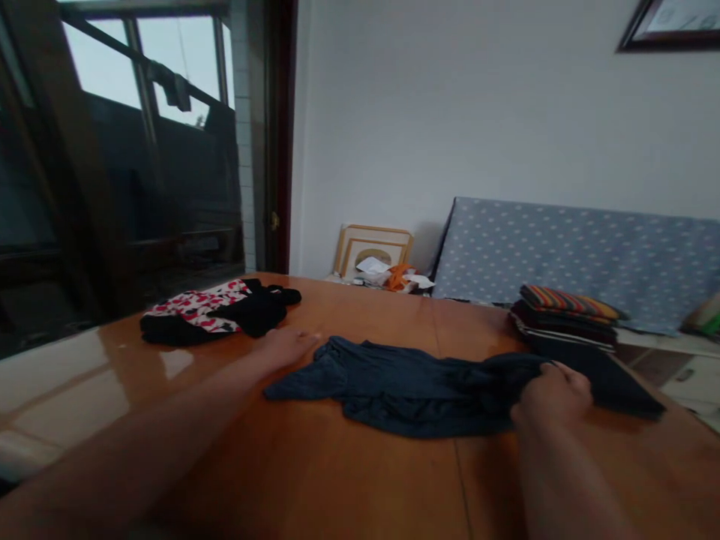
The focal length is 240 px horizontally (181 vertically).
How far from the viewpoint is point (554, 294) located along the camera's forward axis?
2.016 ft

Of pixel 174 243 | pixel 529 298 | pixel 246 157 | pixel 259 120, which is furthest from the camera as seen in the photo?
pixel 174 243

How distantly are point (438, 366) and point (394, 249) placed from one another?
124.8 cm

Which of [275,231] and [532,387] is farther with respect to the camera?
[275,231]

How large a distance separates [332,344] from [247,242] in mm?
1338

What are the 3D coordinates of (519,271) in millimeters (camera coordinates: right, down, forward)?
(880, 17, 1332)

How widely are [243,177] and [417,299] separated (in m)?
1.319

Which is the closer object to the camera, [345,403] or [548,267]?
[345,403]

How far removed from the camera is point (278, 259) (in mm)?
1521

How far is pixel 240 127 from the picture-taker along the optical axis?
126.9cm

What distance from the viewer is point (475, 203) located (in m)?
1.226

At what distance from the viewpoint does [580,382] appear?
1.030 feet

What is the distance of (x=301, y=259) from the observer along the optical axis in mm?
1806

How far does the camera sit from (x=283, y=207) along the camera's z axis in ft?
4.534

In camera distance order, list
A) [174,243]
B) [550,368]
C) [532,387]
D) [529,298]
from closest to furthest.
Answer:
1. [532,387]
2. [550,368]
3. [529,298]
4. [174,243]

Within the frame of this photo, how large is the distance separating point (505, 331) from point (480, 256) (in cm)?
78.9

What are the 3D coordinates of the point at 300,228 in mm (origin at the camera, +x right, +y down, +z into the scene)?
(-437, -395, 1748)

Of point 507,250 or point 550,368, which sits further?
point 507,250

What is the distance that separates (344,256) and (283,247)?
0.420m

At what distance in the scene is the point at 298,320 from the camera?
628mm

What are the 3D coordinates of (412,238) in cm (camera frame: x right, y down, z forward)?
(33.3, -26.4, 154.5)

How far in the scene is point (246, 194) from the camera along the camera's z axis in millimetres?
1424

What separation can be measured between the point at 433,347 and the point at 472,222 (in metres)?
1.017
